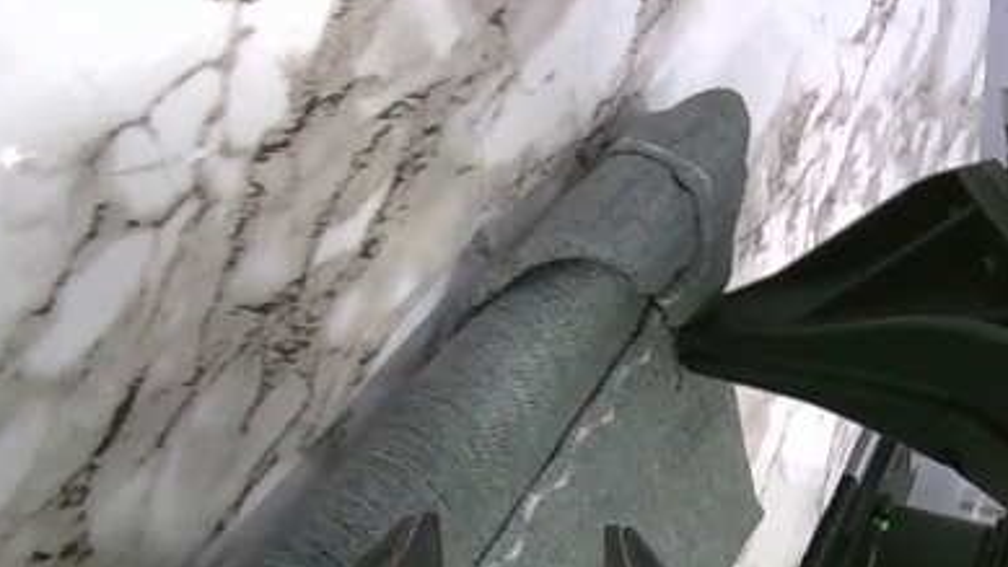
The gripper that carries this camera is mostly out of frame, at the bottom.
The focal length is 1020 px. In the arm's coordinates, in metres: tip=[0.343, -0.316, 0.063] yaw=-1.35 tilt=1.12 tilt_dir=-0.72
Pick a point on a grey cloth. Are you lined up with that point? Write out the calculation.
Grey cloth: pixel (550, 425)
Where the gripper would land if lowered vertically: (315, 494)
Error right in the picture: about 0.057 m
Error up in the picture: about -0.003 m
Picture right, in the arm's axes = (cos(yaw), sin(yaw)) = (cos(-1.35), sin(-1.35)) = (0.219, -0.976)
Picture up, in the arm's axes = (-sin(yaw), cos(yaw)) = (0.976, 0.219)
Move = error right * picture right + error up * picture up = 0.057 * (0.219, -0.976) + (-0.003) * (0.976, 0.219) = (0.010, -0.056) m
New position = tip + move = (0.343, -0.316) + (0.010, -0.056) = (0.353, -0.372) m
Length of the move = sqrt(0.010^2 + (-0.056)^2) = 0.057 m
Lined up (within 0.02 m)? 0.057 >= 0.02, so no
